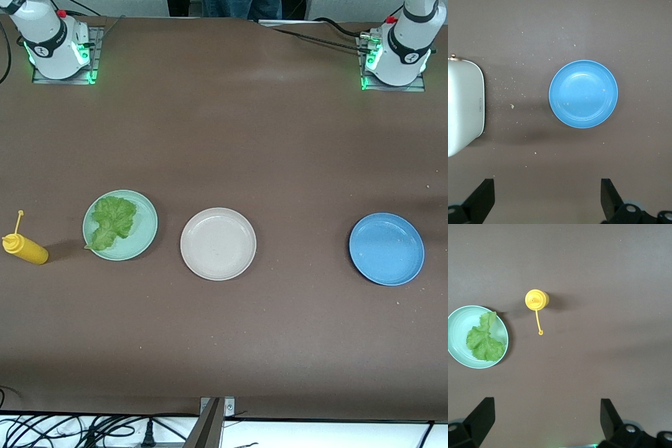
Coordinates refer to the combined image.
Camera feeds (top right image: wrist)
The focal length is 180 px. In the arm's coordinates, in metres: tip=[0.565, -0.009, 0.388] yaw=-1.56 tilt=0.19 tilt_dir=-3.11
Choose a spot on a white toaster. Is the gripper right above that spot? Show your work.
White toaster: at (460, 94)
Where the gripper would land: (555, 99)
Offset right in the picture ≈ -0.206 m
Offset up in the picture ≈ 0.044 m
Picture right, in the arm's axes = (cos(yaw), sin(yaw)) = (cos(-1.56), sin(-1.56)) = (0.011, -1.000)
Picture up, in the arm's axes = (-sin(yaw), cos(yaw)) = (1.000, 0.011)
Move = offset right × picture right + offset up × picture up = -0.206 × (0.011, -1.000) + 0.044 × (1.000, 0.011) = (0.042, 0.206) m
Goal = tip + move = (0.565, -0.009) + (0.042, 0.206) = (0.607, 0.197) m
Distance to move = √(0.042² + 0.206²) = 0.210 m
Lined up (within 0.02 m)? 0.210 ≥ 0.02, so no
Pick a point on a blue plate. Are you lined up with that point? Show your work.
Blue plate: at (584, 94)
Where the gripper would land: (555, 99)
Offset right in the picture ≈ 0.085 m
Offset up in the picture ≈ 0.014 m
Picture right, in the arm's axes = (cos(yaw), sin(yaw)) = (cos(-1.56), sin(-1.56)) = (0.011, -1.000)
Picture up, in the arm's axes = (-sin(yaw), cos(yaw)) = (1.000, 0.011)
Move = offset right × picture right + offset up × picture up = 0.085 × (0.011, -1.000) + 0.014 × (1.000, 0.011) = (0.015, -0.085) m
Goal = tip + move = (0.565, -0.009) + (0.015, -0.085) = (0.580, -0.094) m
Distance to move = √(0.015² + (-0.085)²) = 0.086 m
Lined up (within 0.02 m)? 0.086 ≥ 0.02, so no
